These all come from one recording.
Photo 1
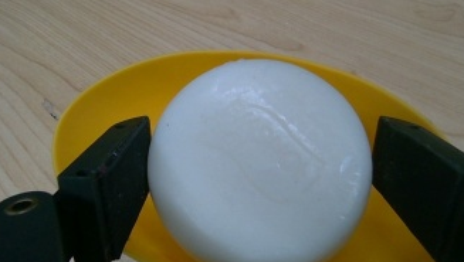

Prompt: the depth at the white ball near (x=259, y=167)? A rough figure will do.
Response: 7cm

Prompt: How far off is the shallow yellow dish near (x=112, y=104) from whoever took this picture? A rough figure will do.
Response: 10cm

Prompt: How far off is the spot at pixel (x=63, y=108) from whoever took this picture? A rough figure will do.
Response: 18cm

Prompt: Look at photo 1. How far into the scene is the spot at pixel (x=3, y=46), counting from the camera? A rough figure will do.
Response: 20cm

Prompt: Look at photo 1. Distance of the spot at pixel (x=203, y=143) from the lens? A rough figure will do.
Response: 7cm

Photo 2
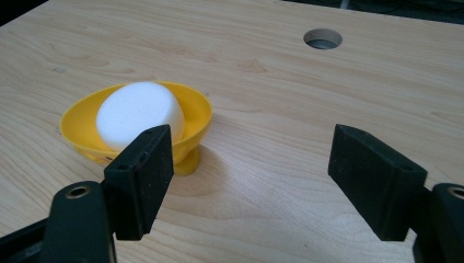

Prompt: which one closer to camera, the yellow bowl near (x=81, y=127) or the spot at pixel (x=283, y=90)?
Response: The yellow bowl near (x=81, y=127)

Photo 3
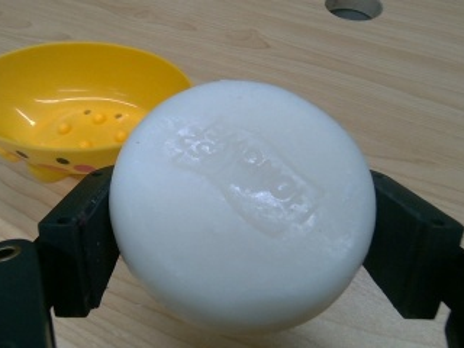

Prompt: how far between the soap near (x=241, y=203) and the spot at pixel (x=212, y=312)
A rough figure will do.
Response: 2cm

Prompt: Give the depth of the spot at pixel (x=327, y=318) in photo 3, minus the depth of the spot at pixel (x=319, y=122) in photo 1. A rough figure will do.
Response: 8cm

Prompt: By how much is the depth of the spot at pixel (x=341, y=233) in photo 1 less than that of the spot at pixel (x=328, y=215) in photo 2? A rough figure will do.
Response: 12cm

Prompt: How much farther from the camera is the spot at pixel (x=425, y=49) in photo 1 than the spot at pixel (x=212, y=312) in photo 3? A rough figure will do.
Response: 10cm

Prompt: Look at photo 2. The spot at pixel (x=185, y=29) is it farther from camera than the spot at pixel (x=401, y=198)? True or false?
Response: True

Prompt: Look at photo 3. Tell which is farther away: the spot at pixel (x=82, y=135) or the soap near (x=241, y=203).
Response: The spot at pixel (x=82, y=135)

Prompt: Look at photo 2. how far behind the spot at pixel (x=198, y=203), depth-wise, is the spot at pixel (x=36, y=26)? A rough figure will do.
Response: 22cm

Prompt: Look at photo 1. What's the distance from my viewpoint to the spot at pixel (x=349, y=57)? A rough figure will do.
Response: 17cm

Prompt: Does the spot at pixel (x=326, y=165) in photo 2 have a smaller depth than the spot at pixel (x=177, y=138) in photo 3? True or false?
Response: False

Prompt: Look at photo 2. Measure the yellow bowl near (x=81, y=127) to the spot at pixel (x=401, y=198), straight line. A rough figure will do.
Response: 22cm

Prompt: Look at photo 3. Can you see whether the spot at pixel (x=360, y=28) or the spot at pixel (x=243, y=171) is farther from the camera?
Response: The spot at pixel (x=360, y=28)

